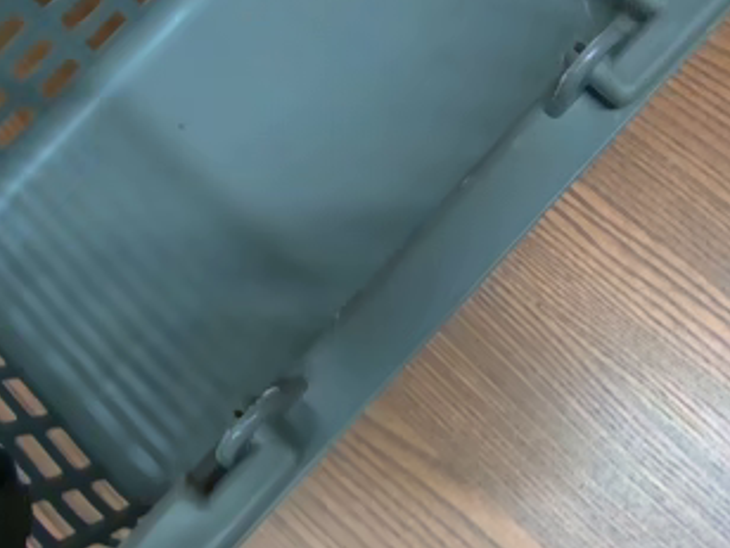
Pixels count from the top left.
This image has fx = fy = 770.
Input: Estimate the distance that separates the spot at (468, 221) and the spot at (404, 276). [centimetres] Reply in plain English.
Output: Straight-line distance, the spot at (468, 221) to the spot at (404, 276): 1.6 centimeters.
Input: Judging from the image, how far is the spot at (20, 48) from the spot at (1, 145) in centimetres? Use a full sentence.
Output: The spot at (1, 145) lies at a distance from the spot at (20, 48) of about 6.5 centimeters.
Input: Figure out whether the spot at (31, 181) or the spot at (468, 221) is nearer the camera. Use a full sentence.
Output: Looking at the spot at (468, 221) and the spot at (31, 181), the camera sits closer to the spot at (468, 221).
Input: What's the depth to the spot at (434, 423) in centimetres? Use a full sentence.
Output: The spot at (434, 423) has a depth from the camera of 41.5 centimeters.
Input: What's the camera's distance to the spot at (20, 48) in centimetres? Use a full sentence.
Output: The depth of the spot at (20, 48) is 39.7 centimeters.
Input: Which of the spot at (10, 316) or the spot at (404, 276) is the shorter distance from the camera? Use a full sentence.
Output: When the spot at (10, 316) and the spot at (404, 276) are compared by distance to the camera, the closer is the spot at (404, 276).
Input: How far is the spot at (1, 145) from where the picture was taken in centimetres? Use a full sentence.
Output: The photo places the spot at (1, 145) at a depth of 43.7 centimeters.
